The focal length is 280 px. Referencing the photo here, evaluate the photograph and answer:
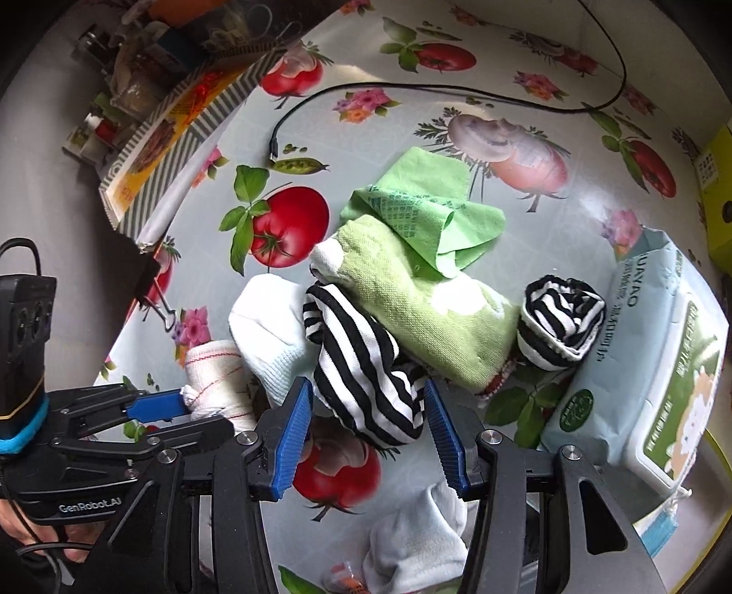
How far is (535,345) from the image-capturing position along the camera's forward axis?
3.99 inches

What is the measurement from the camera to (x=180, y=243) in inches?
8.94

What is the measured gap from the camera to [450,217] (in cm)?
13.4

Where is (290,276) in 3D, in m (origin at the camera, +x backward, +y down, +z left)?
(-0.188, -0.024, 0.052)

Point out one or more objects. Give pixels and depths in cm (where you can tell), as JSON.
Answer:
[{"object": "black cable", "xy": [420, 87]}, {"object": "green towel", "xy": [411, 301], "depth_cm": 12.5}, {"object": "table", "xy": [137, 374], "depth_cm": 21.7}, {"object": "wipes pack", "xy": [649, 365]}, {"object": "green sheet", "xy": [425, 205], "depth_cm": 13.5}]

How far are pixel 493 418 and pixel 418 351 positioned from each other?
7.0 cm

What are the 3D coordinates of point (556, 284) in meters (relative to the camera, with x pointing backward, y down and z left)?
(-0.120, -0.013, -0.098)

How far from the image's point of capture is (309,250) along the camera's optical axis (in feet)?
0.618

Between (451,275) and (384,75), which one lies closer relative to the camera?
(451,275)

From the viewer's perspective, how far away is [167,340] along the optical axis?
21.1cm

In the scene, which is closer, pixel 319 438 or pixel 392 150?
pixel 319 438

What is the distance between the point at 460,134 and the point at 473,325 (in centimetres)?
15.7

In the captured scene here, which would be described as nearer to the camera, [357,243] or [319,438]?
[357,243]

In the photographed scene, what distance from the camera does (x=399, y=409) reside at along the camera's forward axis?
0.113 meters

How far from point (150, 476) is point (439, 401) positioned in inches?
4.06

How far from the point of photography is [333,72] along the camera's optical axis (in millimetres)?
214

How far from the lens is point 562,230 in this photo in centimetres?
14.9

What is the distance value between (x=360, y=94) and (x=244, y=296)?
217mm
